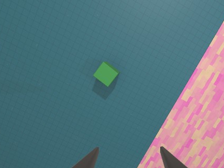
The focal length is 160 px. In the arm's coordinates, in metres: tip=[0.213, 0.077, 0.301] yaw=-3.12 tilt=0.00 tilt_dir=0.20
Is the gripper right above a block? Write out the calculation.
Block: at (106, 73)
Where the gripper would land: (130, 96)
Error right in the image ≈ -0.053 m
Error up in the image ≈ 0.063 m
Image right, in the arm's axes = (cos(yaw), sin(yaw)) = (cos(-3.12), sin(-3.12)) = (-1.000, -0.022)
Image up, in the arm's axes = (-sin(yaw), cos(yaw)) = (0.022, -1.000)
Move = error right · image right + error up · image up = -0.053 · (-1.000, -0.022) + 0.063 · (0.022, -1.000) = (0.054, -0.062) m
Target = tip + move = (0.213, 0.077) + (0.054, -0.062) = (0.267, 0.015) m
Length of the move = √(0.054² + (-0.062)²) = 0.082 m
Lined up (within 0.02 m)? 0.082 ≥ 0.02, so no
